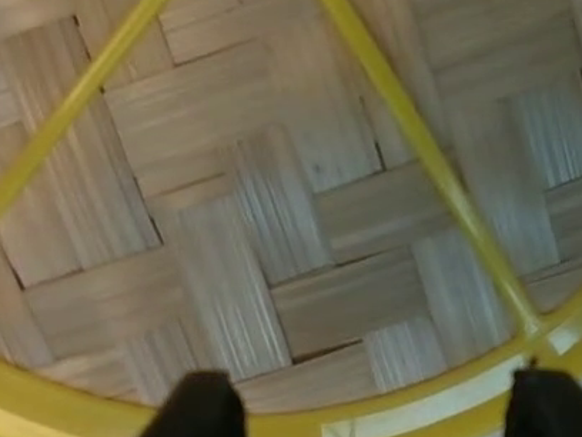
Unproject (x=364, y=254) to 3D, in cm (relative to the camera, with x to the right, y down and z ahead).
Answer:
(1.3, 0.6, 22.7)

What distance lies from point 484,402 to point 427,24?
6.9 centimetres

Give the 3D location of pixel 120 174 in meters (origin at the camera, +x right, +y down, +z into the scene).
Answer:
(-0.029, -0.008, 0.224)

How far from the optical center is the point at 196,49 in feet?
0.721

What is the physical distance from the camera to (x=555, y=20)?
22.8cm

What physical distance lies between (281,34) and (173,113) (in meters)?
0.023

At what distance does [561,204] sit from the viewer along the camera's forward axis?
23.1 centimetres

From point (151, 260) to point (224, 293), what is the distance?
1.4cm

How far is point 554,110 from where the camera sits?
23.0 cm

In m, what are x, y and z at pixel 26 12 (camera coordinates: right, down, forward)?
(-0.045, -0.035, 0.221)

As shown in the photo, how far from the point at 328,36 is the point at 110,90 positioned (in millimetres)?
39

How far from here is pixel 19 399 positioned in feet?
0.758

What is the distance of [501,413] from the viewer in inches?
9.20

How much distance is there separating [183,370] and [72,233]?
1.22 inches

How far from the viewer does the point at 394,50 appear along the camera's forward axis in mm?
222

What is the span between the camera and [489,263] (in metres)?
0.229

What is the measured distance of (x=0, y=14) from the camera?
0.728ft
